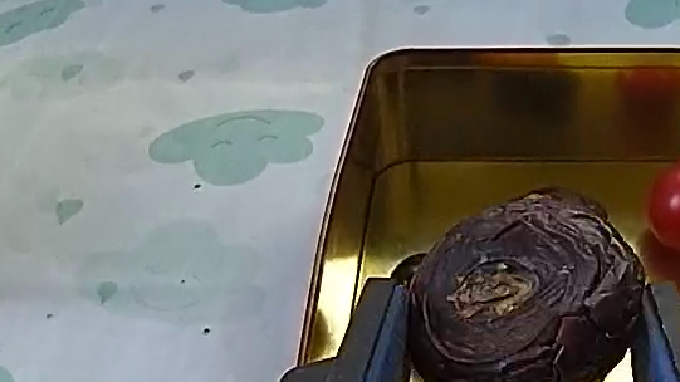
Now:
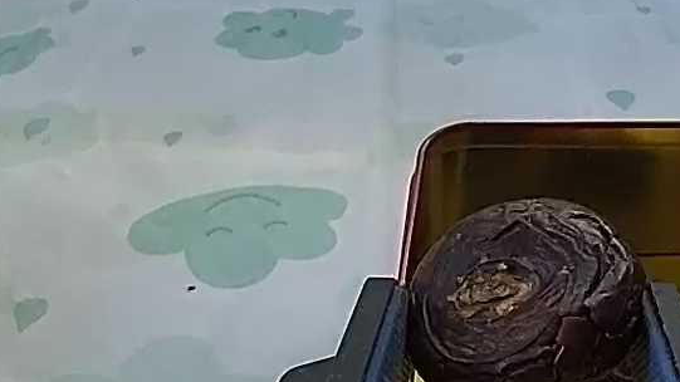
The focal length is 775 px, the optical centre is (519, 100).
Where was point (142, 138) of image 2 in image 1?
[161, 77]
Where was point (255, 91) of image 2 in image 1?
[254, 38]
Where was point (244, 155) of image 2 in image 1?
[243, 87]
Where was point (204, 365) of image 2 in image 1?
[205, 240]
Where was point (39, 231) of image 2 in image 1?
[76, 150]
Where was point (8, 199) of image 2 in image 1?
[50, 127]
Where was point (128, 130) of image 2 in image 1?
[149, 71]
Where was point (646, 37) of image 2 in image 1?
out of view
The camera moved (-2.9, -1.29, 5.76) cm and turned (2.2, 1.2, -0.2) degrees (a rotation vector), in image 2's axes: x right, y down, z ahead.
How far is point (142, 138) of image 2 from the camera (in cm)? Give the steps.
Same point in image 1: (161, 77)
Lens distortion: too large to triangulate
Estimated depth ~ 26.0 cm
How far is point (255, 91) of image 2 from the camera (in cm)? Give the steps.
Same point in image 1: (254, 38)
Lens distortion: too large to triangulate
Estimated depth ~ 28.8 cm
